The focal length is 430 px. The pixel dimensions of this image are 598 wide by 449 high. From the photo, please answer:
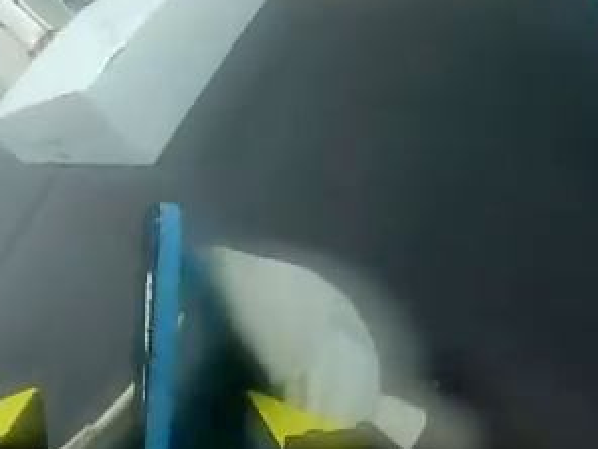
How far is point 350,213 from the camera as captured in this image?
25.2 centimetres

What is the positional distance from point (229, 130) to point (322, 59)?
10.5 centimetres

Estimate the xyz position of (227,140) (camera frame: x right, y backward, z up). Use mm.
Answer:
(-58, -350, 70)

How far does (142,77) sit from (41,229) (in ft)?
0.72

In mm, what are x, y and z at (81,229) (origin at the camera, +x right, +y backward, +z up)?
(-210, -376, -4)

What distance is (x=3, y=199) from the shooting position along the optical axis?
0.55 m

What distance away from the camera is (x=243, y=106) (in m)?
0.37

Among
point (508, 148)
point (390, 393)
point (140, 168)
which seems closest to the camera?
point (390, 393)

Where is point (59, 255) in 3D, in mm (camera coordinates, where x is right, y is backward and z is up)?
(-232, -369, -31)

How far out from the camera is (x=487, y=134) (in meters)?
0.24

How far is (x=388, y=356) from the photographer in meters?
0.19

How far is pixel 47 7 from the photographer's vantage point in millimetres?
3806

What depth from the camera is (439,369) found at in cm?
18.0

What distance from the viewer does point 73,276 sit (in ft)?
1.11

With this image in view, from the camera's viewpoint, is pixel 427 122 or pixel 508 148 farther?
pixel 427 122

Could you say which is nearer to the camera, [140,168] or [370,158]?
[370,158]

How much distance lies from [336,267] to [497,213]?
95mm

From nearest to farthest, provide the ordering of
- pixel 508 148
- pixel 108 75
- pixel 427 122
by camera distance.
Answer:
pixel 508 148 → pixel 427 122 → pixel 108 75

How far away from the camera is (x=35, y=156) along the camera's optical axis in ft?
1.72

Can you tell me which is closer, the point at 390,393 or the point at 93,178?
the point at 390,393

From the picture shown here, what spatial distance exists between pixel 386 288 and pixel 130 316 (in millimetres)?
180

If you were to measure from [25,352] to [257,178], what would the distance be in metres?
0.25
